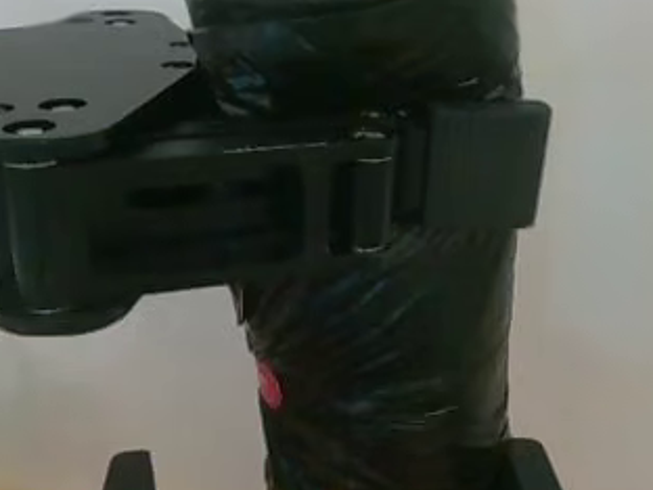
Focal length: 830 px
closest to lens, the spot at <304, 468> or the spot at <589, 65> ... spot at <304, 468>
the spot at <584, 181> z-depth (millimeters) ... 230
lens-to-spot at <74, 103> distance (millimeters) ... 107
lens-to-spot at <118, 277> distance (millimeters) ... 100
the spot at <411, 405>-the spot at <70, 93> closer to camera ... spot at <70, 93>
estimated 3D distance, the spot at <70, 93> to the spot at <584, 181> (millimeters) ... 160
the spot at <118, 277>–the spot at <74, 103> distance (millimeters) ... 24
